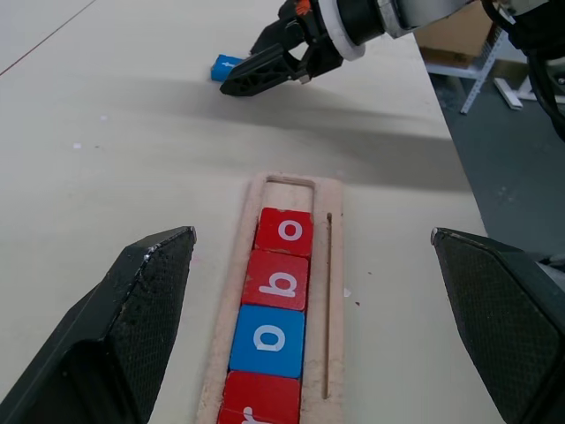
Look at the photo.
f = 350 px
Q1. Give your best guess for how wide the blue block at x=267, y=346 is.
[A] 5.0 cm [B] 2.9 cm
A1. B

